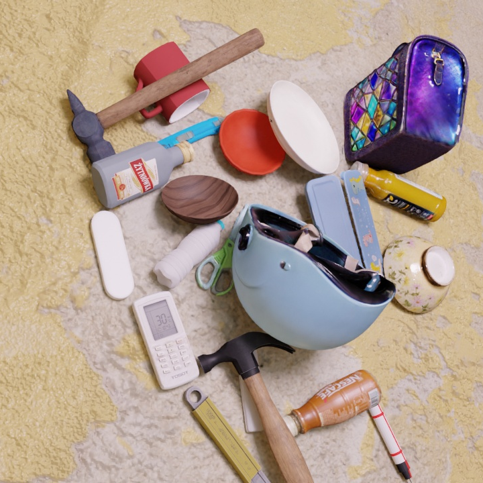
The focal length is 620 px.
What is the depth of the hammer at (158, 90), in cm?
93.8
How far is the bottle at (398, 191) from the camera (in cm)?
111.9
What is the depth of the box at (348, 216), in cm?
104.1
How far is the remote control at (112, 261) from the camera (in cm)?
90.7
